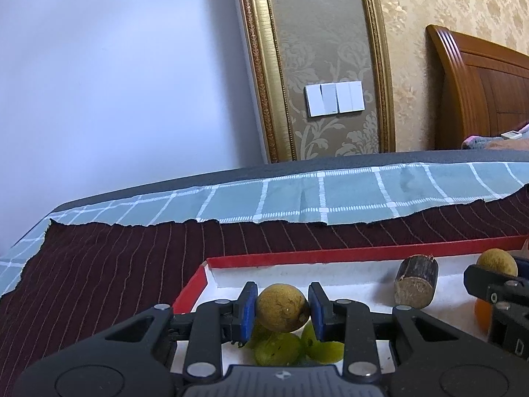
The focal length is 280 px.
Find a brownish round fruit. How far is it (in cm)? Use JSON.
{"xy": [282, 309], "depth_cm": 13.1}
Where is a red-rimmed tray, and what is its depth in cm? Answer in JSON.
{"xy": [359, 253], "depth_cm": 22.0}
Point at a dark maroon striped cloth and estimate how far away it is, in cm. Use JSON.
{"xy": [120, 257], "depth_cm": 31.8}
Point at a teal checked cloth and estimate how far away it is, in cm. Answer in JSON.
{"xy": [359, 195], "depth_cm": 38.0}
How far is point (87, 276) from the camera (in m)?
0.293
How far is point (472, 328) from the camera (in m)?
0.159
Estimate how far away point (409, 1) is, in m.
0.636
